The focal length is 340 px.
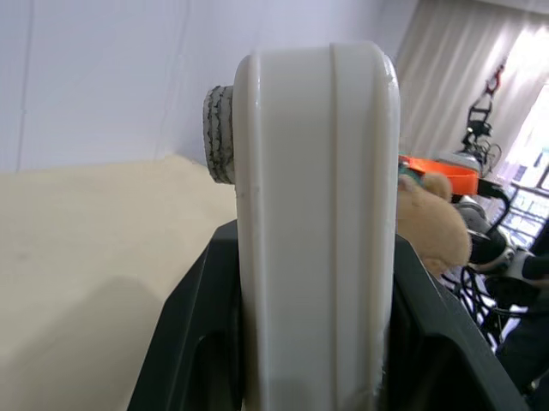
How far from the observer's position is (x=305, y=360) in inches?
2.40

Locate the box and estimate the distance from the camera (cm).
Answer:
[317, 222], 6.0 cm

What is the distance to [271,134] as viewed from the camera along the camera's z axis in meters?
0.06

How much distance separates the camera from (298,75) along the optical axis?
6.1 cm

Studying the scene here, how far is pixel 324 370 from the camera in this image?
2.40 inches

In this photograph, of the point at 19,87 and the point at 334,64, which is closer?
the point at 334,64

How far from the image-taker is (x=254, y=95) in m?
0.06

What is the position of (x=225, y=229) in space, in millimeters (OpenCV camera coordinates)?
(-12, 5, 81)

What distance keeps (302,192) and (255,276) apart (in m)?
0.02

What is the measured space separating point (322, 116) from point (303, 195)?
0.57 inches

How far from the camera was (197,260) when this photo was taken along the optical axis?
0.07 meters

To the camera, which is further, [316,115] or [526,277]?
[526,277]

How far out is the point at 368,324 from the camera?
0.06m

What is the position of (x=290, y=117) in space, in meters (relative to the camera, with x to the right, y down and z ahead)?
(0.003, -0.016, 0.060)

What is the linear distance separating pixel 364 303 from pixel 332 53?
4.6 centimetres

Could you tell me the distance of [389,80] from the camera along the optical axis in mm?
61

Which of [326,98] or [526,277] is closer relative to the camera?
[326,98]
